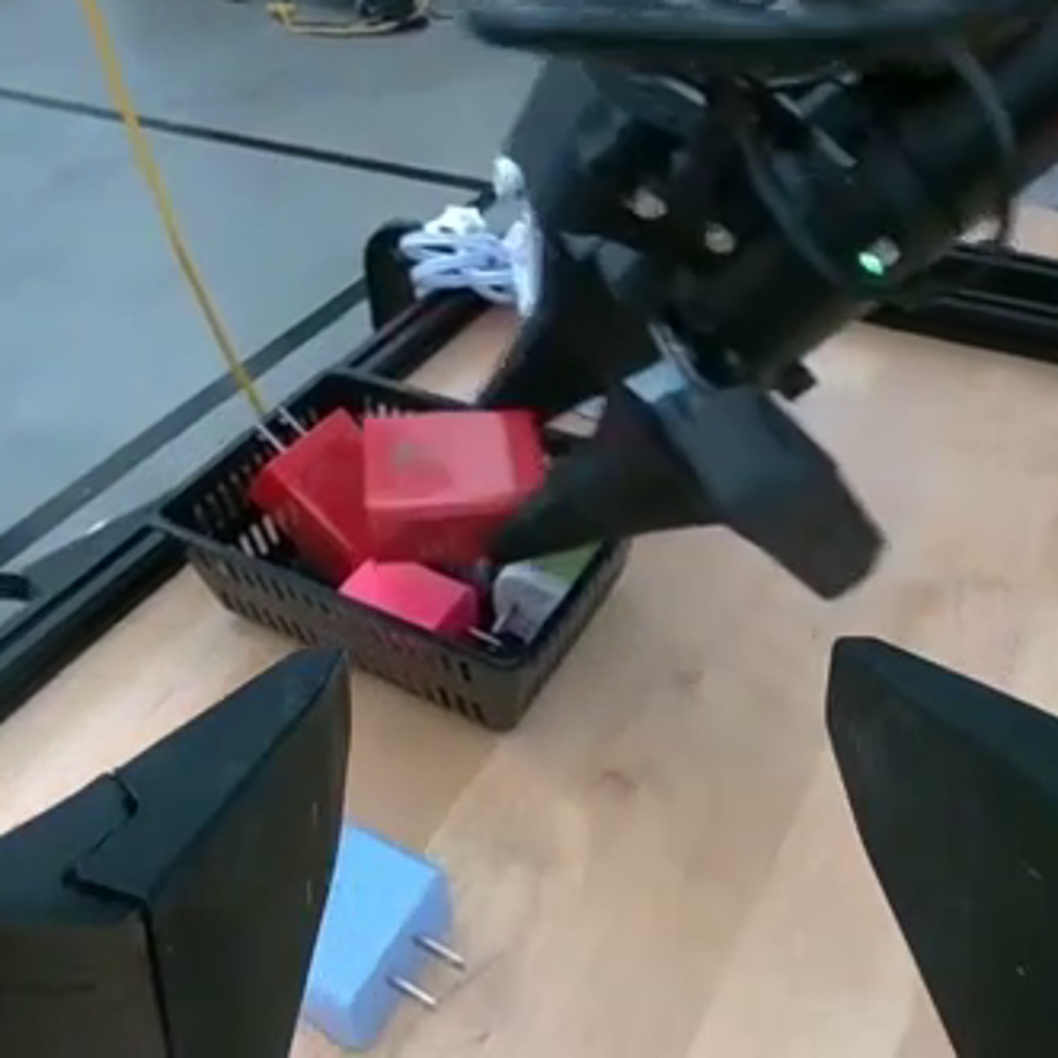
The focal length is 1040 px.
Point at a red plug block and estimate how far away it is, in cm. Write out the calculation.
Pixel: (455, 461)
Endpoints: (365, 489), (535, 489)
Size in the image = 535 - 365 = 170 px
Actual size ≈ 5.2 cm
Distance = focal length × actual size / size in the image = 1040 × 5.2 / 170 = 31.8 cm
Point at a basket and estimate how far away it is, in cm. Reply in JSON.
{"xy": [484, 679], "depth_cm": 32.8}
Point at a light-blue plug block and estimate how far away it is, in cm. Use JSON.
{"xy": [391, 893], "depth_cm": 27.7}
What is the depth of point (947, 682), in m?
0.092
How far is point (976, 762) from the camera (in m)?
0.079
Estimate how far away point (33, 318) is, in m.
2.446
